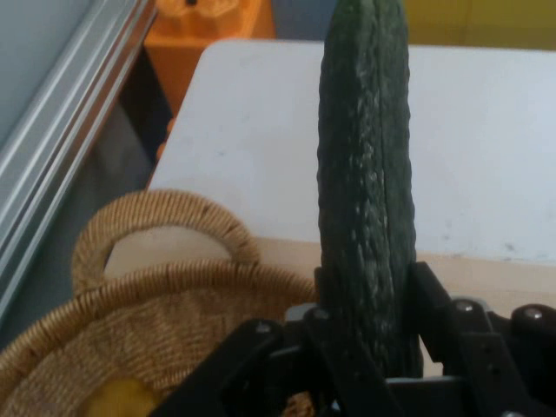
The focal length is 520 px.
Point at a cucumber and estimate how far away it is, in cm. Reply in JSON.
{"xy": [365, 182], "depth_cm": 15.7}
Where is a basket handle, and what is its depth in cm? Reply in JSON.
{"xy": [160, 221], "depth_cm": 28.9}
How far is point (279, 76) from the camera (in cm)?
53.6
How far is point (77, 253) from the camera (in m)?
0.299
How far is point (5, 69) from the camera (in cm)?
58.9
